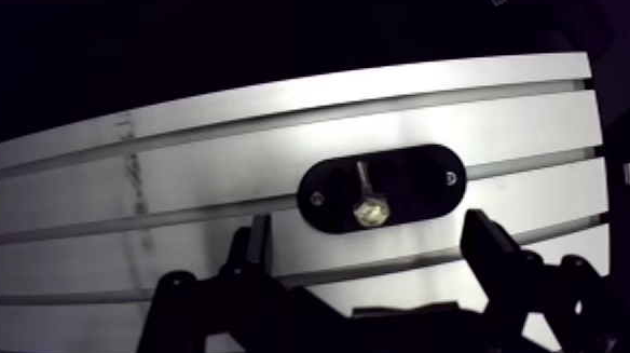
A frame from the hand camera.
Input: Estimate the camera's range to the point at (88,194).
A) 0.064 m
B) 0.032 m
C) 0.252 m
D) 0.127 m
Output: C
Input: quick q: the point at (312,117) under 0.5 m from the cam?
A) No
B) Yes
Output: B
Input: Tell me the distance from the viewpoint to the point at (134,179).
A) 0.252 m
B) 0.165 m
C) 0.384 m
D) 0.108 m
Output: A
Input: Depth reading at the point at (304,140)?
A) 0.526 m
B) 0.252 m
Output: B
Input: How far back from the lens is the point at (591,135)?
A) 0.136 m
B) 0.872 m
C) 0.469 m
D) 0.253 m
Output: D
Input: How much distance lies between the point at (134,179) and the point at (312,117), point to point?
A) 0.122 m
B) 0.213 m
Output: A
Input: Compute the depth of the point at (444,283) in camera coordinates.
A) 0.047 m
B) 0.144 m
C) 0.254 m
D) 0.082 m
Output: C
